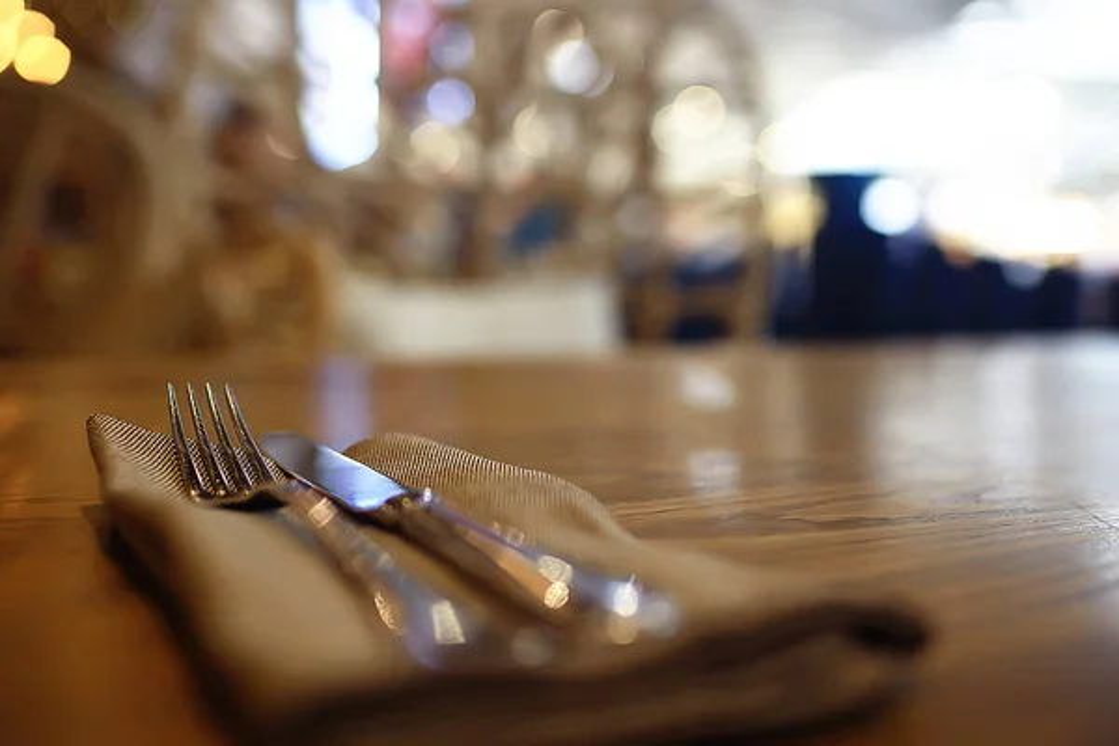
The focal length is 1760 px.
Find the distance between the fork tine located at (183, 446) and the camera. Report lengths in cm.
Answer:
Somewhere near 66.2cm.
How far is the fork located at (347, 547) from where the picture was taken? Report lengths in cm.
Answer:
Roughly 55.8cm.
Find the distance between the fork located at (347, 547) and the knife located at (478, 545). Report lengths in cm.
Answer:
Straight line: 4.1cm.
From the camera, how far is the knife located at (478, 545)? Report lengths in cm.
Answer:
The knife located at (478, 545) sits about 56.3cm away.
